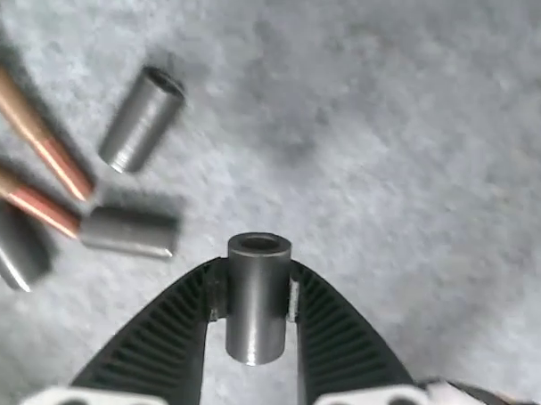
Q1. Checking: how far is the dark sleeve at 257,304 from my camera right now? Use a full sentence.
A1. The camera sees the dark sleeve at 257,304 at a depth of 118 millimetres.

Q2. At what distance from the camera does the surface at 330,89 appear? Use a full sentence.
A2. Judging by eye, the surface at 330,89 is 141 millimetres from the camera.

Q3. Taking the surface at 348,111 as the reference, how far behind it is the surface at 258,374 in depth? Use a full sentence.
A3. The surface at 258,374 sits deeper in the scene than the surface at 348,111, by 67 millimetres.

